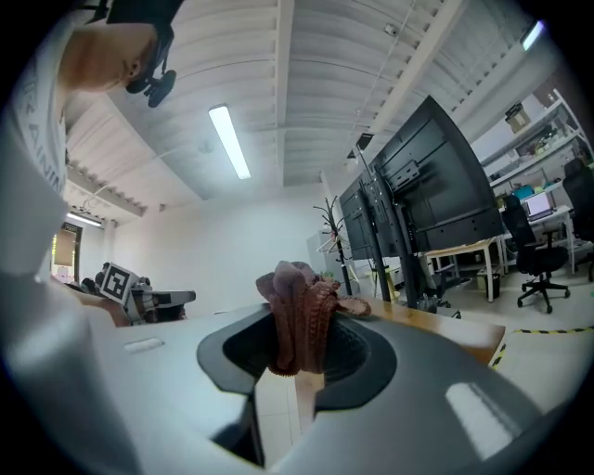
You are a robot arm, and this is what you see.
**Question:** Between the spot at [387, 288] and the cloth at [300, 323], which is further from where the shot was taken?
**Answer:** spot at [387, 288]

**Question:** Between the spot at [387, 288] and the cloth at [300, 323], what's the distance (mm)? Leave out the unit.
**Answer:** 912

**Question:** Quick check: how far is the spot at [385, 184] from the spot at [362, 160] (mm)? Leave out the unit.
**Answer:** 270

